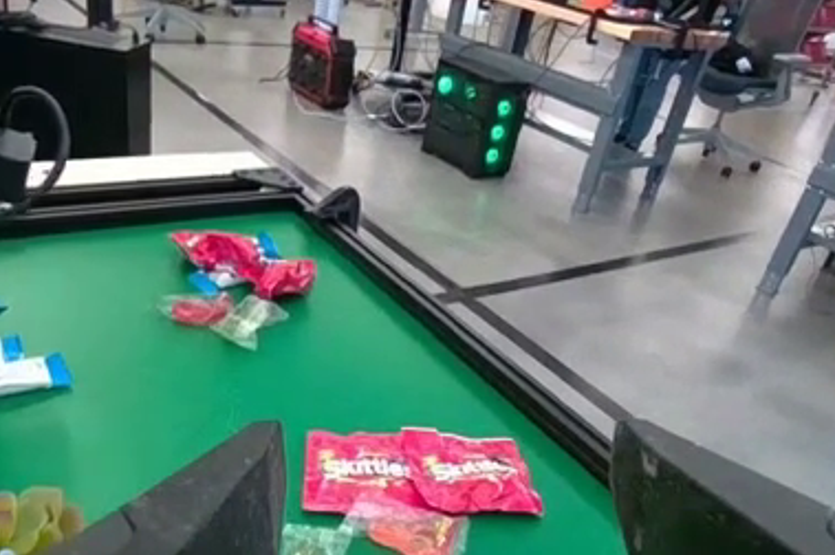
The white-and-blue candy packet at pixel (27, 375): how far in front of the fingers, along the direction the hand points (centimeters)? 33.9 cm
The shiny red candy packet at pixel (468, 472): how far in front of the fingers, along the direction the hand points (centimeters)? 30.1 cm
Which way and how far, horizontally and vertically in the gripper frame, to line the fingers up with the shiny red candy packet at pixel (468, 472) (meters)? 0.045 m to the right, then 0.183 m down
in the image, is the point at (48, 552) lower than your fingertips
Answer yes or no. yes
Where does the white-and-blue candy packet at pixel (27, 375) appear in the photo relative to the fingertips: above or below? above
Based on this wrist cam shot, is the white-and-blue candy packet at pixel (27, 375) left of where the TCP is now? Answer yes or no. yes
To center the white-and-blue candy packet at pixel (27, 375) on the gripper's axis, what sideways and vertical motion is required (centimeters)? 24.6 cm to the left, then 13.4 cm down
